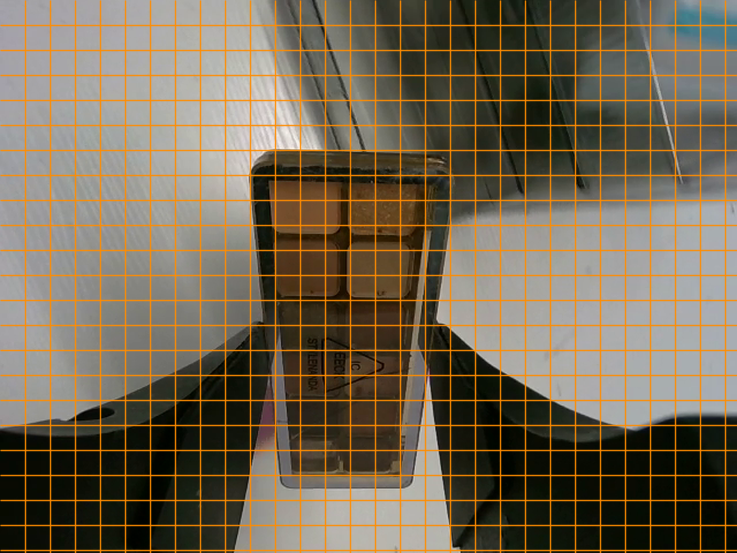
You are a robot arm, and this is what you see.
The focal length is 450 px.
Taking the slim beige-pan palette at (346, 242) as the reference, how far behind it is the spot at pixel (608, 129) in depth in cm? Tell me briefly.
Close to 6.6 cm.

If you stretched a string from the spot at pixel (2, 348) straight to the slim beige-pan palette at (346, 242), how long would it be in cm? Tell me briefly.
Just about 24.1 cm.

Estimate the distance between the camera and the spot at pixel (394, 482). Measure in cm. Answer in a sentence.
I'd estimate 16.8 cm.

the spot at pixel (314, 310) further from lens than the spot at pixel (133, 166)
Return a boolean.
false

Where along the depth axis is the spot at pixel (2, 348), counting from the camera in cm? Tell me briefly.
24.9 cm, roughly.

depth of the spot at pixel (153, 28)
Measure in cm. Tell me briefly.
Looks like 25.5 cm.

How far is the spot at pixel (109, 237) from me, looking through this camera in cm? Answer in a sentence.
I'd estimate 25.9 cm.

